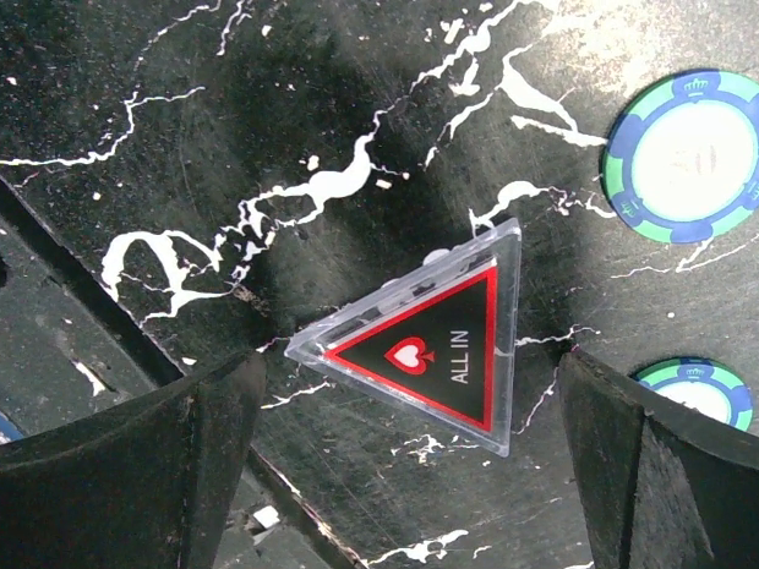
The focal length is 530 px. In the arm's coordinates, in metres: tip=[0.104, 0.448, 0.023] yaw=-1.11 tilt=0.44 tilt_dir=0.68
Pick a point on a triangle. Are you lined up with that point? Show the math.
Triangle: pixel (414, 345)
Where the gripper would land: (407, 361)
Offset right in the picture ≈ 0.002 m
Offset up in the picture ≈ 0.007 m
Picture right, in the arm's axes = (cos(yaw), sin(yaw)) = (cos(-1.11), sin(-1.11)) = (0.445, -0.896)
Picture up, in the arm's axes = (-sin(yaw), cos(yaw)) = (0.896, 0.445)
Move = offset right · picture right + offset up · picture up = 0.002 · (0.445, -0.896) + 0.007 · (0.896, 0.445) = (0.007, 0.001) m
Goal = tip + move = (0.104, 0.448) + (0.007, 0.001) = (0.111, 0.449) m
Distance to move = √(0.007² + 0.001²) = 0.007 m
Lined up (within 0.02 m)? 0.007 < 0.02, so yes
